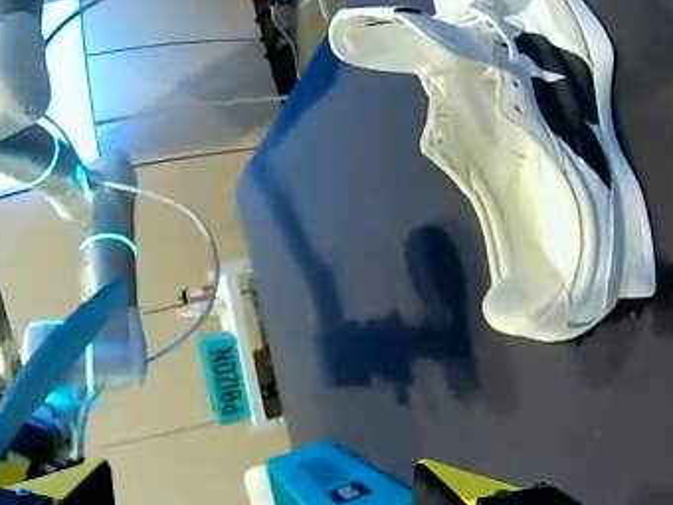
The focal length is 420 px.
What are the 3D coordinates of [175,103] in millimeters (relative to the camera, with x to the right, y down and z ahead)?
(-895, -890, 2201)

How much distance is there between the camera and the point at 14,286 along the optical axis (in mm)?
1756

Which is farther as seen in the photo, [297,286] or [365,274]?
[297,286]

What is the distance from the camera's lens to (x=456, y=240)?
39.8 centimetres

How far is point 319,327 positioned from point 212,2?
2547 millimetres

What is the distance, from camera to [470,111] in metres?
0.252

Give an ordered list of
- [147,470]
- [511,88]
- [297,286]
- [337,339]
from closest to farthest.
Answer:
[511,88]
[337,339]
[297,286]
[147,470]

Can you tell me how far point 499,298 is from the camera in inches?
8.45

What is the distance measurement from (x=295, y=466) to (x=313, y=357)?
0.704ft

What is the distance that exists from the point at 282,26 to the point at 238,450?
2.764m

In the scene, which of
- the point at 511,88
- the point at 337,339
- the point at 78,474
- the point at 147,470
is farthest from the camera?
the point at 147,470

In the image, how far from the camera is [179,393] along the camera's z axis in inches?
88.14

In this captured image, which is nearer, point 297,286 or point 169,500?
point 297,286

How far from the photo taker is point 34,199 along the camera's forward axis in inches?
70.02

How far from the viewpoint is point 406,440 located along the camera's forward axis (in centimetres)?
52.2

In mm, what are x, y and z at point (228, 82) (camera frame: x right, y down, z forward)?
(-620, -1067, 2376)

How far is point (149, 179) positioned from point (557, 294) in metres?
2.216

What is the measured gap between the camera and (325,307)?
2.351 feet

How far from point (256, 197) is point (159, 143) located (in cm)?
145.8

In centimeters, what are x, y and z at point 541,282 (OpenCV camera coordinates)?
(11.1, 1.2, 20.6)

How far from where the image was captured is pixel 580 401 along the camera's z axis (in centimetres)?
27.5

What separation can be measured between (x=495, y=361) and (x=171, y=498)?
2618mm

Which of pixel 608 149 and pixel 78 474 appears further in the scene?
pixel 608 149
